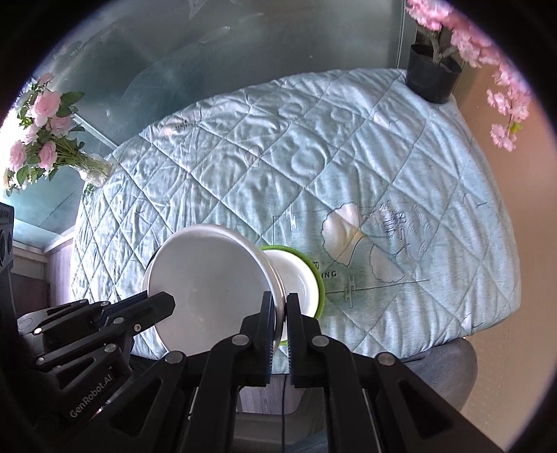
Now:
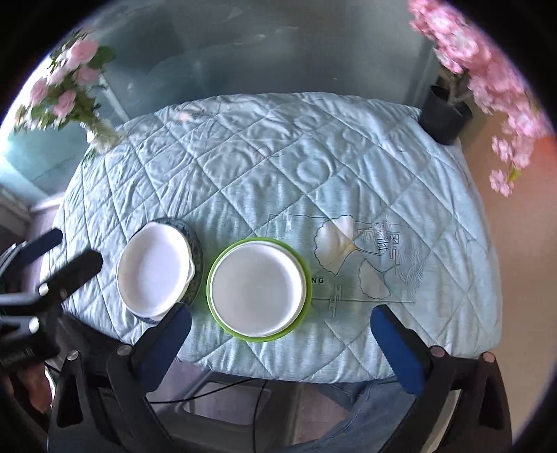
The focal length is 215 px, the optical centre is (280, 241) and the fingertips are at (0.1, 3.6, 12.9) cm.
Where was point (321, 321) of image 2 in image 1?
[340, 313]
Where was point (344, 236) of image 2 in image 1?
[349, 224]
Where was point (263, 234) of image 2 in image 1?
[270, 237]
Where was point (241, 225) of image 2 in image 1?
[247, 233]
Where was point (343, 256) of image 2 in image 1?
[352, 245]
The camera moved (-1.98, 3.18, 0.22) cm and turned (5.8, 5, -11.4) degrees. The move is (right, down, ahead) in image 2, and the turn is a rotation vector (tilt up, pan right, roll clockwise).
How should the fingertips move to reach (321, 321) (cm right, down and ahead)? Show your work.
Same point in image 1: (340, 313)
Lens distortion: small
Without the rotation = (340, 313) rotated by (-5.8, -5, 11.4) degrees = (305, 346)
Disparity in y = 346 - 321 = 25 px
Pixels from centre = 346 - 241 = 105 px
Depth = (focal length · move down - pixels from centre · move ahead) / disparity = (215 · 3.18 - 105 · 0.22) / 25 = (683.7 - 23.1) / 25 = 660.6 / 25 = 26.4 cm
Right of the camera ≈ 5.4 cm
Down from the camera ≈ 10.5 cm
Offset = (right, down, depth) - fingertips = (5.4, 10.5, 26.4) - (0.1, 3.6, 12.9) = (5.3, 6.9, 13.5) cm
Is that point where the fingertips would close? no
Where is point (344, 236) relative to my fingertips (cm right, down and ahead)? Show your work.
Same point in image 1: (349, 224)
Lens distortion: small
Without the rotation = (349, 224) rotated by (-5.8, -5, 11.4) degrees = (329, 258)
Disparity in y = 258 - 236 = 22 px
Pixels from centre = 258 - 241 = 17 px
Depth = (focal length · move down - pixels from centre · move ahead) / disparity = (215 · 3.18 - 17 · 0.22) / 22 = (683.7 - 3.74) / 22 = 679.96 / 22 = 30.9 cm
Right of the camera ≈ 9.5 cm
Down from the camera ≈ -0.8 cm
Offset = (right, down, depth) - fingertips = (9.5, -0.8, 30.9) - (0.1, 3.6, 12.9) = (9.4, -4.4, 18.0) cm
Is that point where the fingertips would close? no
